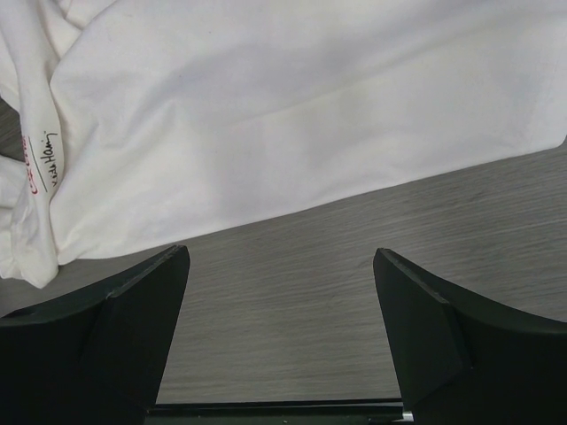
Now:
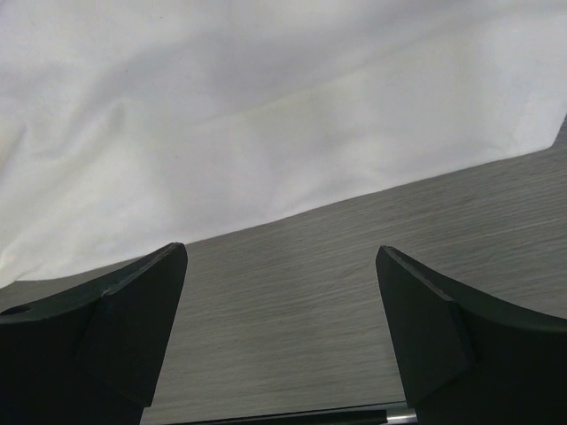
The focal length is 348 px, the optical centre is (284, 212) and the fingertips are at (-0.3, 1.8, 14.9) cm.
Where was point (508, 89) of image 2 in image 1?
[518, 89]
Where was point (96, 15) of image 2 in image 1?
[158, 32]
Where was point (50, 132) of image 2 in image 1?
[115, 128]
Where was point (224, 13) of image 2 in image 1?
[262, 26]
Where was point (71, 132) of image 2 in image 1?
[132, 128]
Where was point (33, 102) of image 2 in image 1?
[104, 103]
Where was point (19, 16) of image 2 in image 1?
[100, 34]
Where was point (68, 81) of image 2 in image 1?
[133, 86]
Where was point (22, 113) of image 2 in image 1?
[96, 112]
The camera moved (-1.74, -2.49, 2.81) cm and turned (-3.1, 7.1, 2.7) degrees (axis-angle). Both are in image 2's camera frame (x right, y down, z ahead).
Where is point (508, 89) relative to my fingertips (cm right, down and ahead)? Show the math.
In image 1: (518, 89)
Lens distortion: small
Corrected for the turn = (518, 89) rotated by (3.1, -7.1, -2.7) degrees = (458, 67)
Parallax in x = 458 - 508 = -50 px
Pixels from centre = 458 - 284 = 174 px
Depth = (focal length × move right - pixels from centre × move ahead) / parallax = (348 × (-1.74) - 174 × 2.81) / (-50) = (-605.52 - 488.94) / (-50) = -1094.46 / (-50) = 21.9 cm
Right of the camera ≈ 14.2 cm
Down from the camera ≈ -7.9 cm
From the fingertips = (right, down, depth) - fingertips = (14.2, -7.9, 21.9) - (-0.3, 1.8, 14.9) = (14.5, -9.7, 7.0) cm
Between the fingers? no
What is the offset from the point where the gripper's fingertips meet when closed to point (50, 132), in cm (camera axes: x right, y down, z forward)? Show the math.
In image 1: (115, 128)
Lens distortion: small
Corrected for the turn = (115, 128) rotated by (3.1, -7.1, -2.7) degrees = (50, 111)
Parallax in y = 111 - 132 = -21 px
Pixels from centre = 111 - 212 = -101 px
Depth = (focal length × move down - pixels from centre × move ahead) / parallax = (348 × (-2.49) - (-101) × 2.81) / (-21) = (-866.52 - (-283.81)) / (-21) = -582.71 / (-21) = 27.7 cm
Right of the camera ≈ -18.9 cm
Down from the camera ≈ -6.5 cm
From the fingertips = (right, down, depth) - fingertips = (-18.9, -6.5, 27.7) - (-0.3, 1.8, 14.9) = (-18.6, -8.3, 12.8) cm
Between the fingers? no
